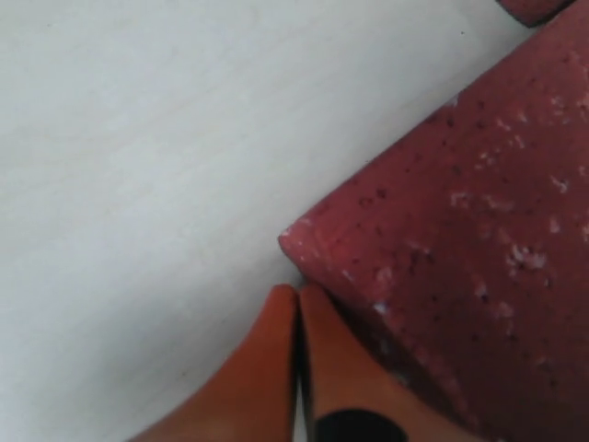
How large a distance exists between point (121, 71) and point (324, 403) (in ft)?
0.383

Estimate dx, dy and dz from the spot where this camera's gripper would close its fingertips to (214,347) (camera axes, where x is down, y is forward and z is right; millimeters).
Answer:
(10, 11, -24)

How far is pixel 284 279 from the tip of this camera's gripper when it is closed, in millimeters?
20

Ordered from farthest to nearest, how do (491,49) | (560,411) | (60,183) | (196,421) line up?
(491,49), (60,183), (560,411), (196,421)

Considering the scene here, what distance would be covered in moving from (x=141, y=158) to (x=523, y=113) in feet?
0.346

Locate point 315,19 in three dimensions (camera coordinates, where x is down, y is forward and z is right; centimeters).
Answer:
(-6.2, 15.5, 0.8)

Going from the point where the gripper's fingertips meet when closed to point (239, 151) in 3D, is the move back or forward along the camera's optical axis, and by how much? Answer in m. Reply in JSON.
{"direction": "forward", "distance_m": 0.022}

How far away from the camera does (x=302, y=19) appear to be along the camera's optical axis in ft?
0.506

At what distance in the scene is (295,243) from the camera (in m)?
0.117

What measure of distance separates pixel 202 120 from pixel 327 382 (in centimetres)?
9.4

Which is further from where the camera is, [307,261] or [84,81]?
[84,81]

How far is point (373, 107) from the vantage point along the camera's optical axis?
0.500ft

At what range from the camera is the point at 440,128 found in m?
0.110

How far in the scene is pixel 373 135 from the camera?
0.494 ft

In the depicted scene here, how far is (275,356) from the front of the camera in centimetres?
8.2

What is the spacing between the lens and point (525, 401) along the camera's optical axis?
0.099 meters

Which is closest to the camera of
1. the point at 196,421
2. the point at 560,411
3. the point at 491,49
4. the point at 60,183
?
the point at 196,421

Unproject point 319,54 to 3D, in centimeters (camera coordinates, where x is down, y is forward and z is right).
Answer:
(-4.9, 15.3, 0.9)

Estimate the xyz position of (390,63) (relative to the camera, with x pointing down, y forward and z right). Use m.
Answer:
(-0.047, 0.157, 0.034)

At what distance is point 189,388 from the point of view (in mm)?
127

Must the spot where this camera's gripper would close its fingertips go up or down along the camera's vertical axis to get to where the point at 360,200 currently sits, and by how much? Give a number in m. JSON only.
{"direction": "up", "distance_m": 0.032}

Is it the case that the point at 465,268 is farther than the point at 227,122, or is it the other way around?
the point at 227,122

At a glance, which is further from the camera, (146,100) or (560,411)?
(146,100)

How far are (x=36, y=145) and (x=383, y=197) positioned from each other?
100mm

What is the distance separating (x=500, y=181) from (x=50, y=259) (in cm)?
12.0

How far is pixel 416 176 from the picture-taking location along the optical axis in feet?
0.349

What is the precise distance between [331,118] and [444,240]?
0.206 ft
